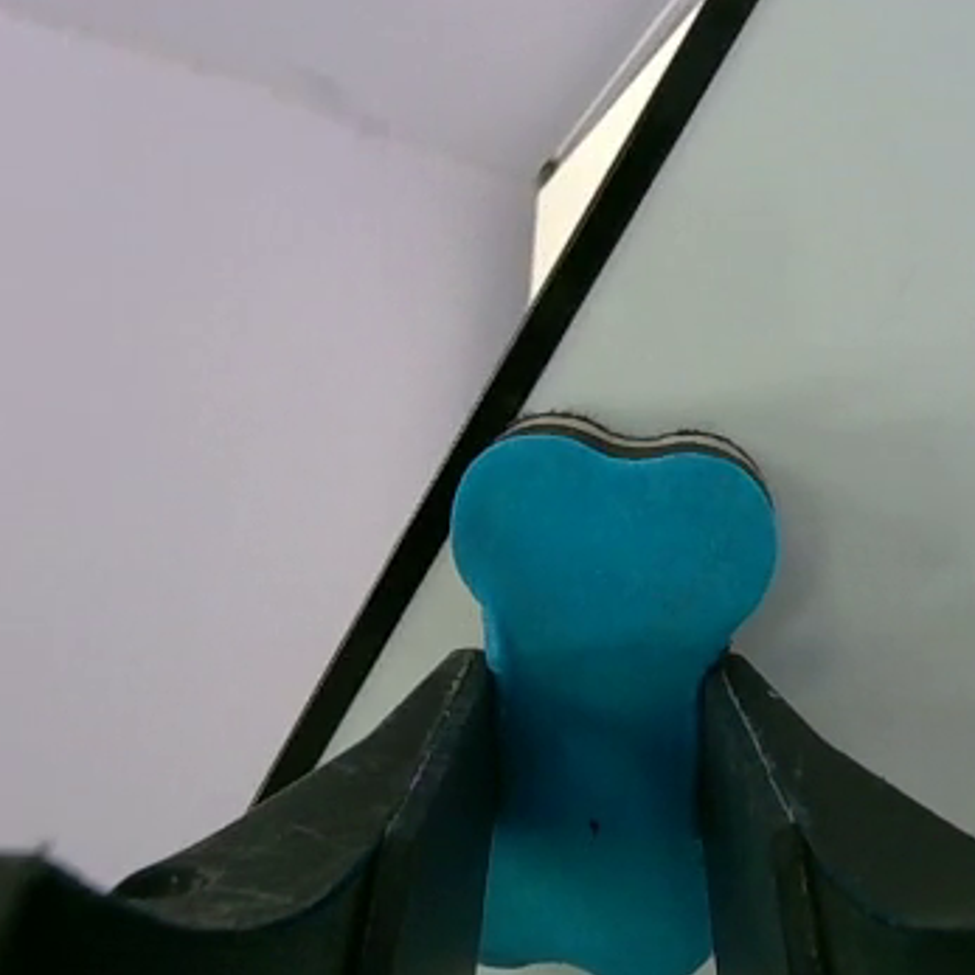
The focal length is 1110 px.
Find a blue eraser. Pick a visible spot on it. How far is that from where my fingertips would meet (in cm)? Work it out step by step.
Where the fingertips would meet: pixel (579, 661), depth ≈ 14.9 cm
Blue eraser: pixel (616, 554), depth ≈ 13.3 cm
Forward = object depth − fingertip depth = 13.3 − 14.9 = -1.6 cm
Right of the fingertips ≈ 0.5 cm
Down from the fingertips ≈ -1.5 cm
Straight-line distance = √(forward² + right² + down²) = √((-1.6)² + 0.5² + (-1.5)²) = 2.2 cm
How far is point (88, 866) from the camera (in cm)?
61.7
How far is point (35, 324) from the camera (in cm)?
67.7
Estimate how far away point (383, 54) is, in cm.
73.8
